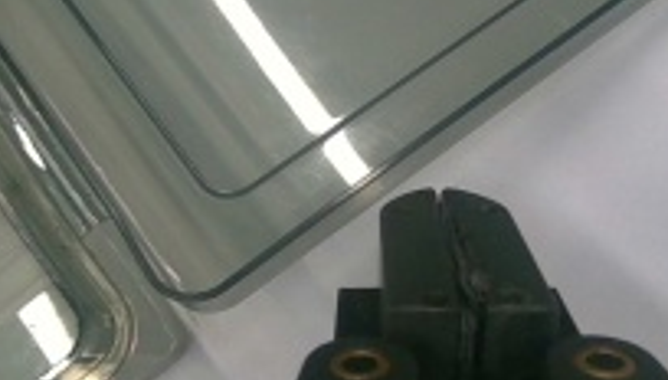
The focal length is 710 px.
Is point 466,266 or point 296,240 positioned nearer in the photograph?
point 466,266

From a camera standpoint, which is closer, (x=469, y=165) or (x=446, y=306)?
(x=446, y=306)

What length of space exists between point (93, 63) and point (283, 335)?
0.218ft

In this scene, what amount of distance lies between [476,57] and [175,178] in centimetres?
6.1

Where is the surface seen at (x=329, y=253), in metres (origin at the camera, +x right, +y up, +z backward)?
(-0.001, -0.012, -0.130)

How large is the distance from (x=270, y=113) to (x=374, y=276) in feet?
0.12

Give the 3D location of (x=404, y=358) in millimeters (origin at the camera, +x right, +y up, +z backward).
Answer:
(7, -17, -72)

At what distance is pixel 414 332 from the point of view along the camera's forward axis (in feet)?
0.26

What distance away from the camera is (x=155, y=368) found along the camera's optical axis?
0.423 feet

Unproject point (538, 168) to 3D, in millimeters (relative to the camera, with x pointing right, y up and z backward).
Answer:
(37, 4, -127)

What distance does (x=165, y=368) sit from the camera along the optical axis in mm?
129

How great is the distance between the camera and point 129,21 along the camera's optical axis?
0.15 meters

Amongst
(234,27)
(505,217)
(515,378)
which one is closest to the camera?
(515,378)

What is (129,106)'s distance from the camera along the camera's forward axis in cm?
14.1

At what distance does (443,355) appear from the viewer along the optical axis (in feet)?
0.26

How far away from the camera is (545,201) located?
4.92 inches

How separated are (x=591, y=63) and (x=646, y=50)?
1.0 cm

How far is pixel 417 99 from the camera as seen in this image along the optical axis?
13.3cm

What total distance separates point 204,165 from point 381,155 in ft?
0.11

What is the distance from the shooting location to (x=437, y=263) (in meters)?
0.09

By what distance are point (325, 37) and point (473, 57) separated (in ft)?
0.09

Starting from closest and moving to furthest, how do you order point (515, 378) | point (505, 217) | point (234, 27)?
point (515, 378), point (505, 217), point (234, 27)

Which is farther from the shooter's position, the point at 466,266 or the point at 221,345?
the point at 221,345
